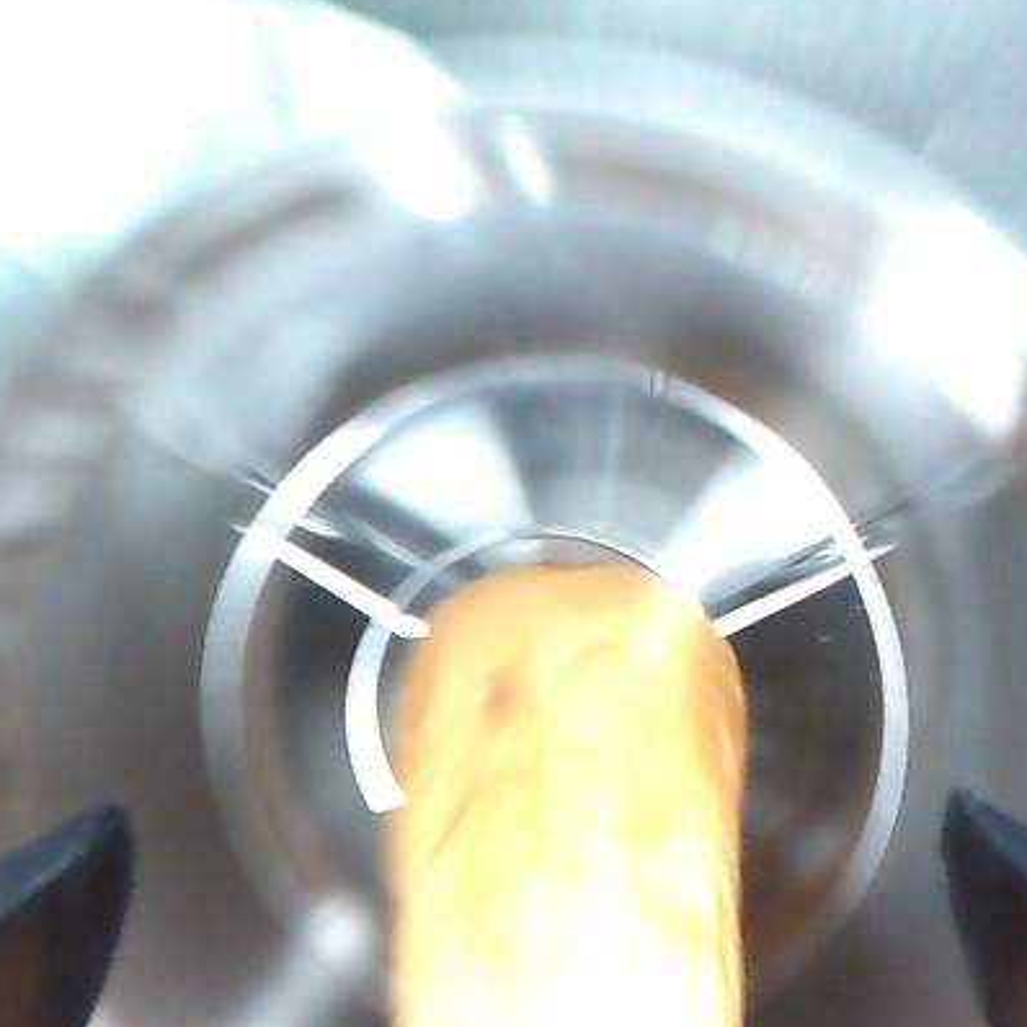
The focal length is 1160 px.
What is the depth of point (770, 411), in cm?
26.0
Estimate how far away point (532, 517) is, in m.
0.25
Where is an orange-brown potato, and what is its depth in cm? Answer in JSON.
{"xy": [568, 876], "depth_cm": 13.3}
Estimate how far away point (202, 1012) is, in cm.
22.7
